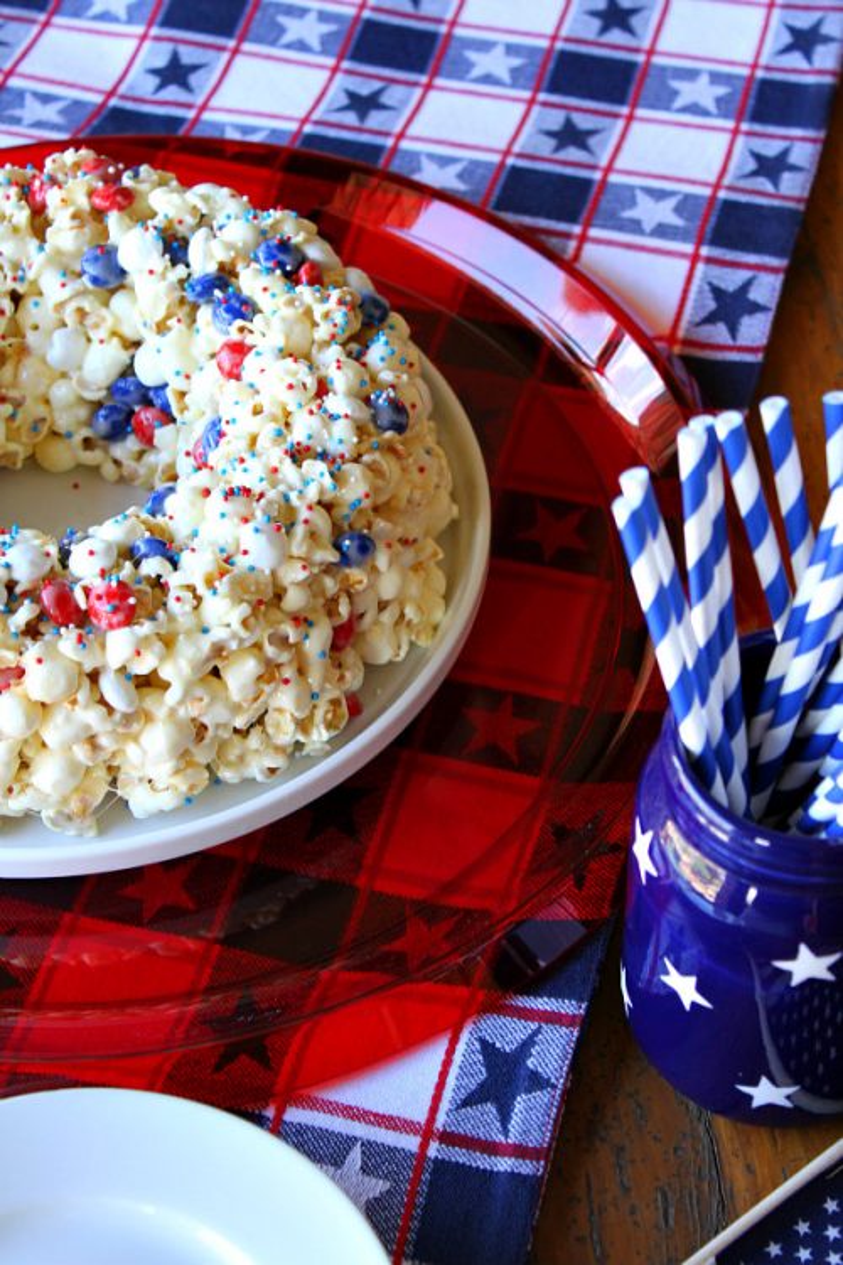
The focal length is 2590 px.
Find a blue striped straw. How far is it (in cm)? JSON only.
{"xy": [725, 602], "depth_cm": 69.7}
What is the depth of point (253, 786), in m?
0.80
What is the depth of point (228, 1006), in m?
0.77
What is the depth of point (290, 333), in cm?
82.4
